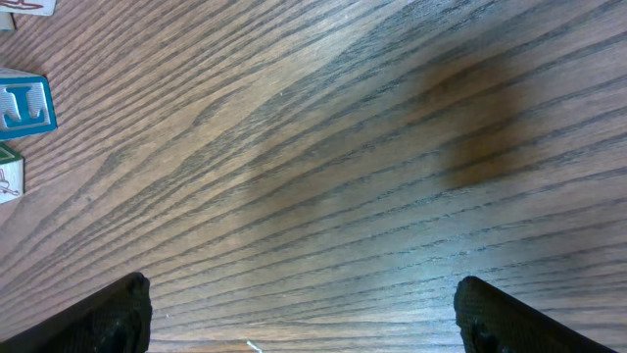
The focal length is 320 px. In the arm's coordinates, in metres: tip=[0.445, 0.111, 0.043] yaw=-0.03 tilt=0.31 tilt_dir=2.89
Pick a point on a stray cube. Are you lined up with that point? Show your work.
Stray cube: pixel (16, 161)
Spot straight below the gripper: (344, 217)
Error right in the image ≈ -0.204 m
Error up in the image ≈ 0.005 m
Image right, in the arm's axes = (cos(yaw), sin(yaw)) = (cos(-0.03), sin(-0.03)) = (1.000, -0.030)
Image up, in the arm's axes = (-sin(yaw), cos(yaw)) = (0.030, 1.000)
Move = error right × image right + error up × image up = -0.204 × (1.000, -0.030) + 0.005 × (0.030, 1.000) = (-0.204, 0.011) m
Target = tip + move = (0.445, 0.111) + (-0.204, 0.011) = (0.241, 0.122) m
Distance to move = √((-0.204)² + 0.011²) = 0.204 m
Lined up (within 0.02 m)? 0.204 ≥ 0.02, so no
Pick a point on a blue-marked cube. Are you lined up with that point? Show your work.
Blue-marked cube: pixel (26, 111)
Spot straight below the gripper: (344, 217)
Error right in the image ≈ -0.164 m
Error up in the image ≈ 0.039 m
Image right, in the arm's axes = (cos(yaw), sin(yaw)) = (cos(-0.03), sin(-0.03)) = (1.000, -0.030)
Image up, in the arm's axes = (-sin(yaw), cos(yaw)) = (0.030, 1.000)
Move = error right × image right + error up × image up = -0.164 × (1.000, -0.030) + 0.039 × (0.030, 1.000) = (-0.163, 0.044) m
Target = tip + move = (0.445, 0.111) + (-0.163, 0.044) = (0.282, 0.155) m
Distance to move = √((-0.163)² + 0.044²) = 0.169 m
Lined up (within 0.02 m)? 0.169 ≥ 0.02, so no
